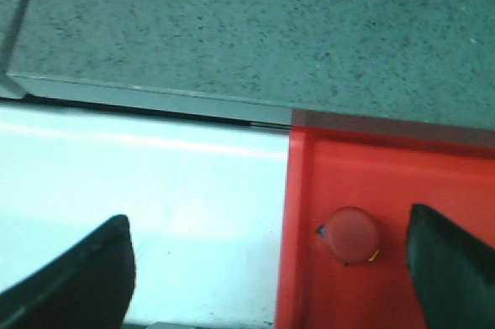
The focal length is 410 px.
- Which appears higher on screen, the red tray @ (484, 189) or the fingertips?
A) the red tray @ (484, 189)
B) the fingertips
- A)
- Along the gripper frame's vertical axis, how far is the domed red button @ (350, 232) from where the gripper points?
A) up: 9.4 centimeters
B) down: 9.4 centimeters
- B)
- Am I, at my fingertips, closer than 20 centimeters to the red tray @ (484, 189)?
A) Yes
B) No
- B)
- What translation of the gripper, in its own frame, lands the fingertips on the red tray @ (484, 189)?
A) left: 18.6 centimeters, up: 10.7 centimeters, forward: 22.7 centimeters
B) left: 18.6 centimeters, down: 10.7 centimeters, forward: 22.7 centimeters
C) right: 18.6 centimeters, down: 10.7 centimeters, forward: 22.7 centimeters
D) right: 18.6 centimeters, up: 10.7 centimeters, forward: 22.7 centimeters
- C)
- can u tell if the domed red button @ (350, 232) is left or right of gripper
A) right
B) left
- A)
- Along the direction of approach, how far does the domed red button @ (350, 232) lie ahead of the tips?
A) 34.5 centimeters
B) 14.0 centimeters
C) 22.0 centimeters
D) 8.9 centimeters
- B)
